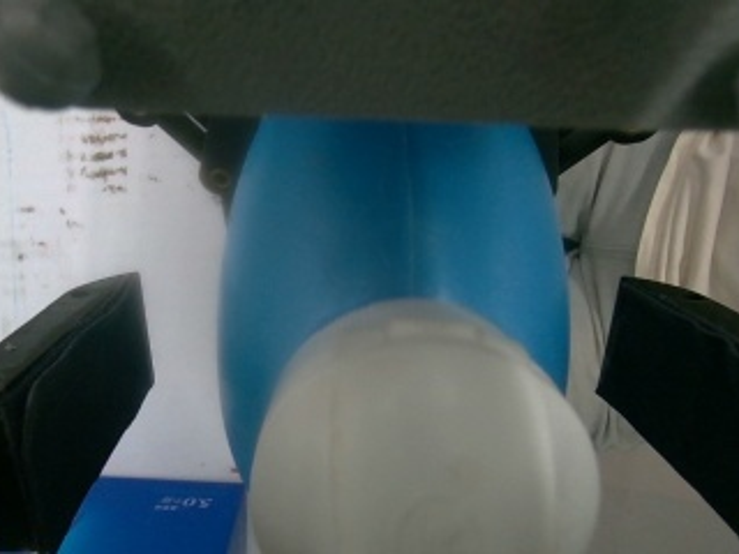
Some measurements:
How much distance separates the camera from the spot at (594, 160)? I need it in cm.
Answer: 46.3 cm
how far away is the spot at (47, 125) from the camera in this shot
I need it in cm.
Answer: 30.3 cm
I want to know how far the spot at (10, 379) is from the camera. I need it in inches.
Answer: 2.3 in
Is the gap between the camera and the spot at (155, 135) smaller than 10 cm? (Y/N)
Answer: N
